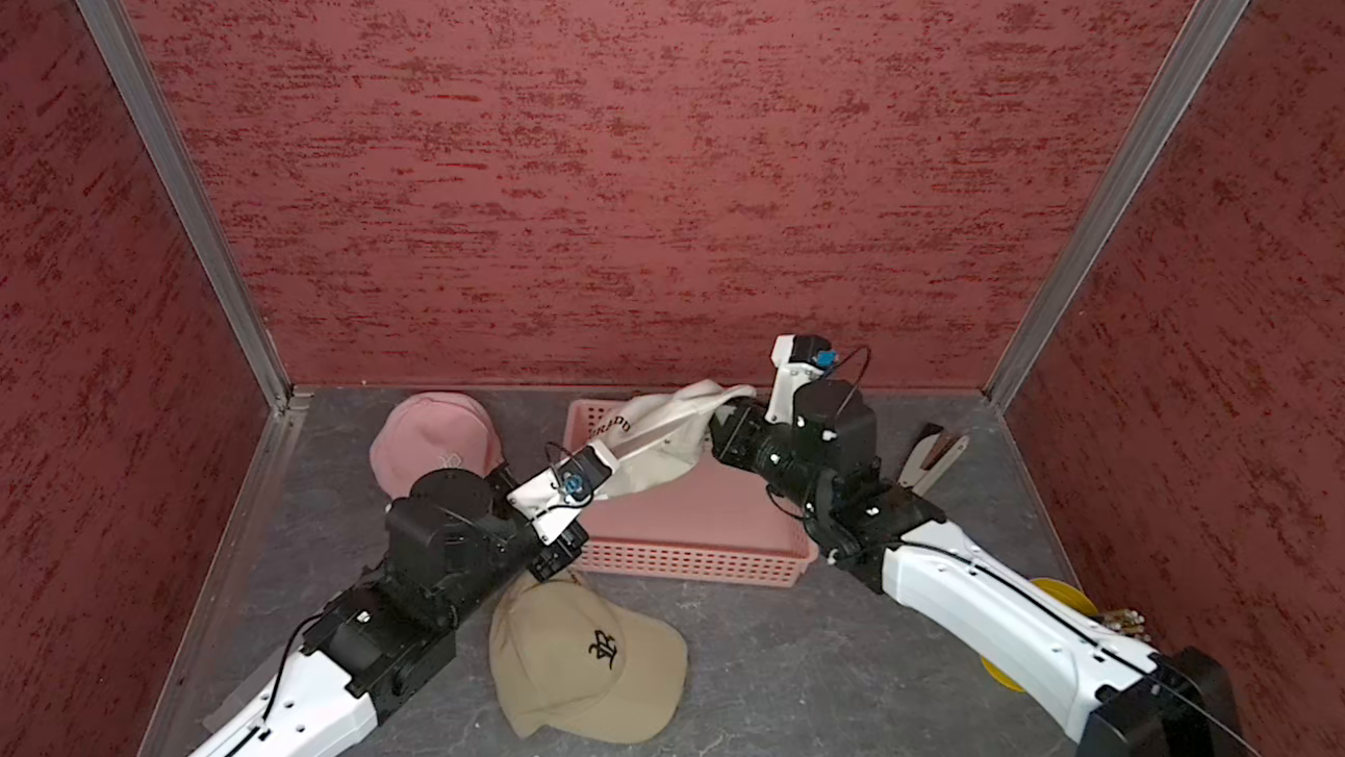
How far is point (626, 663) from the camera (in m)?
0.907
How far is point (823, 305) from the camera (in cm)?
114.2
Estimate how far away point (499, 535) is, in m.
0.598
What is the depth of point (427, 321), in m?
1.167
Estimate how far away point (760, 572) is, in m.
0.977
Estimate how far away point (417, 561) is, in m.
0.510
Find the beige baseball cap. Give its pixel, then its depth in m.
(572, 658), 0.872 m
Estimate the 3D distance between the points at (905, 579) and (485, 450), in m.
0.647
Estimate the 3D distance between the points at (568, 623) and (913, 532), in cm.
42.3
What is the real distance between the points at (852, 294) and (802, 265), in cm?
10.3
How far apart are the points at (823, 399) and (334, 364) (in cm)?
87.8
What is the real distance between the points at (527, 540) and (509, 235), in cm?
57.6
